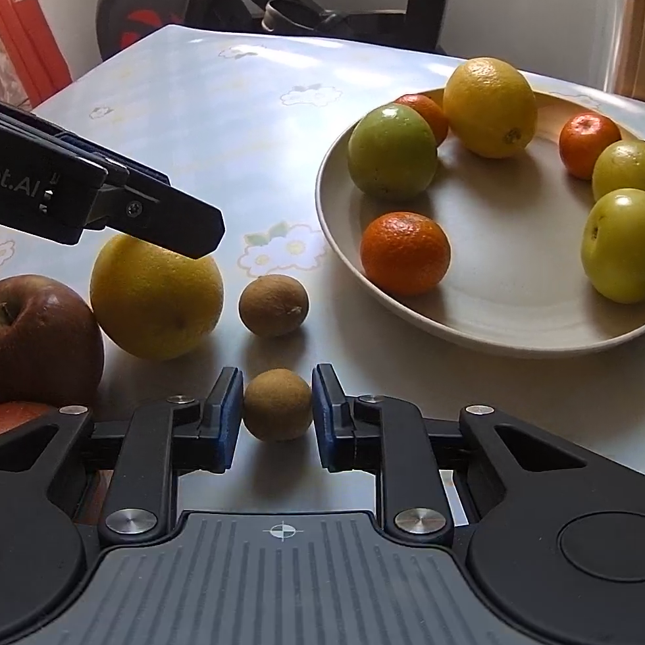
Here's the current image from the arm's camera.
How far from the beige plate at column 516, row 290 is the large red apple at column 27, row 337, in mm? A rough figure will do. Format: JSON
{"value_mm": 202}

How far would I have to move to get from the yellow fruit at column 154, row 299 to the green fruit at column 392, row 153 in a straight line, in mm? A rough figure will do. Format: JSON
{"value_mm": 128}

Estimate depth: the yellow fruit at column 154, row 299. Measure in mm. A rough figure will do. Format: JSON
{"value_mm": 181}

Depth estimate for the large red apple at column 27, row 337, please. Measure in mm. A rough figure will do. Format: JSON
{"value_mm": 165}

